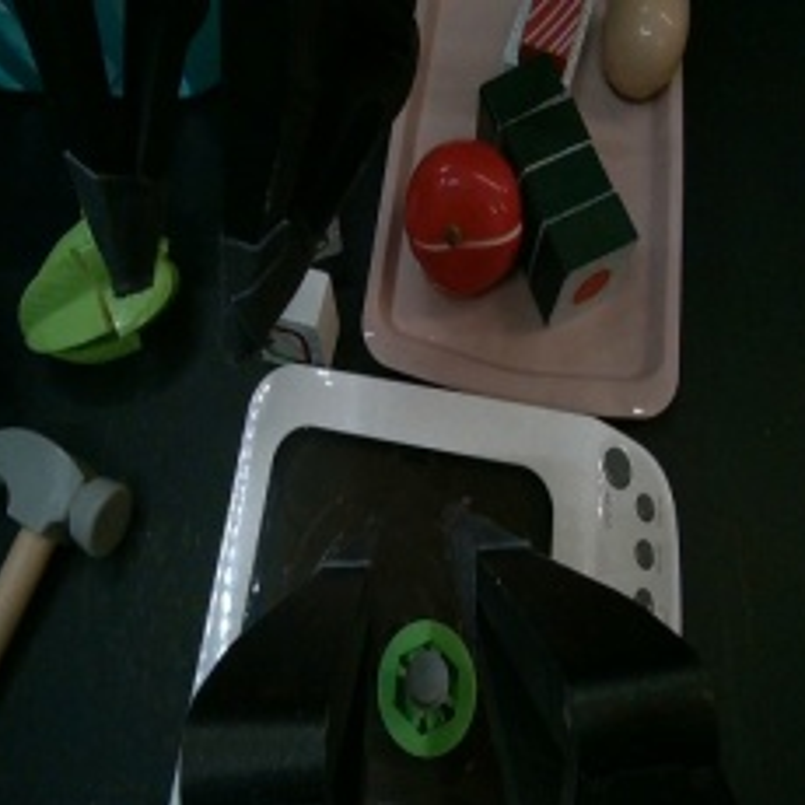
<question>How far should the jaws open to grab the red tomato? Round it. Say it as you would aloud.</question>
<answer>Five centimetres.</answer>
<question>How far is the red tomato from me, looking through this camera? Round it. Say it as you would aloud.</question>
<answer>Twenty-four centimetres.</answer>
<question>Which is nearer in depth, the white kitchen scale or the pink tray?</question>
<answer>The white kitchen scale.</answer>
